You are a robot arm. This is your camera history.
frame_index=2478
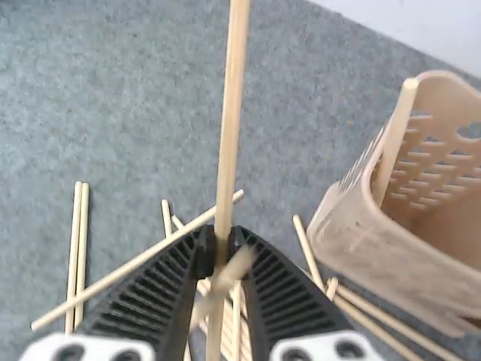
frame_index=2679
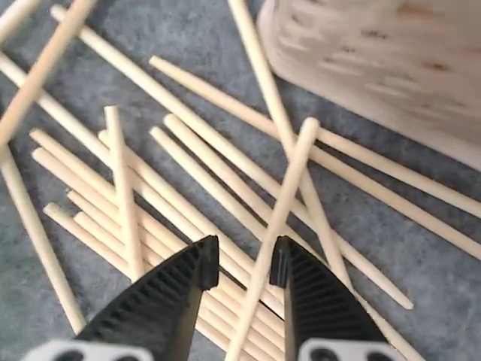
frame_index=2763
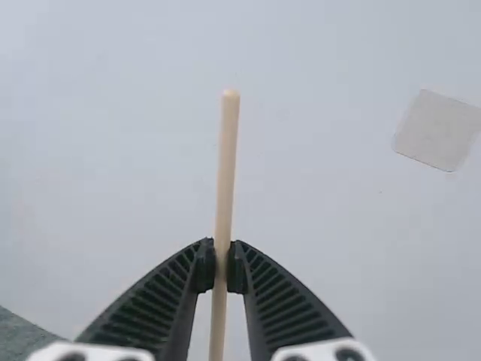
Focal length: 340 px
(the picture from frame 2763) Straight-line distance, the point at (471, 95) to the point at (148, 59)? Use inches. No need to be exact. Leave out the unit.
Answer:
11
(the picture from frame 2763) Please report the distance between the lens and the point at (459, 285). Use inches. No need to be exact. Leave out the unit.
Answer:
12
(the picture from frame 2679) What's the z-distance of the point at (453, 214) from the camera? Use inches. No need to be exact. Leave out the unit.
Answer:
6
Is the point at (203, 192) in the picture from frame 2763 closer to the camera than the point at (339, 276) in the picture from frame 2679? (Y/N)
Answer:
N
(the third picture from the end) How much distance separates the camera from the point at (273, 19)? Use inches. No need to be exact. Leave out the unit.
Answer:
14
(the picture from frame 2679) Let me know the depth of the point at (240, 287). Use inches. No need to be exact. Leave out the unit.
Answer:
6
